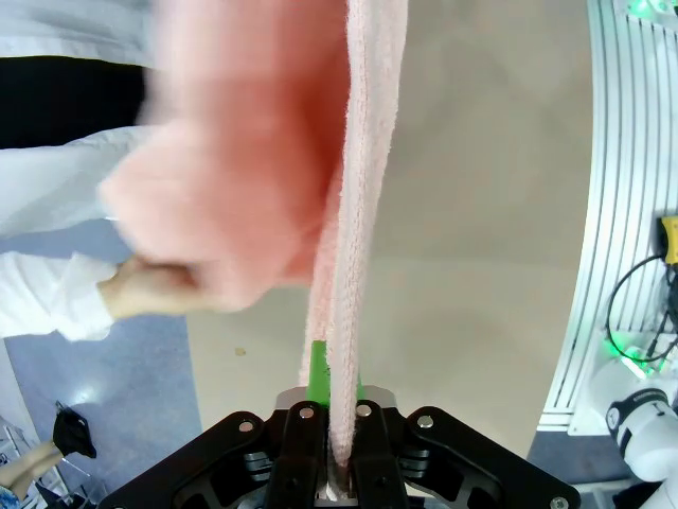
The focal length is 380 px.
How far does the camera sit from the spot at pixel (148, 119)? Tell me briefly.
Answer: About 47.5cm.
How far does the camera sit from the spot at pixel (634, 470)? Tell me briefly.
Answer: About 40.9cm.
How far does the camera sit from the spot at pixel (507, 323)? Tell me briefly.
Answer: About 49.5cm.
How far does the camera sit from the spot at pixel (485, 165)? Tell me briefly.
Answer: About 45.4cm.
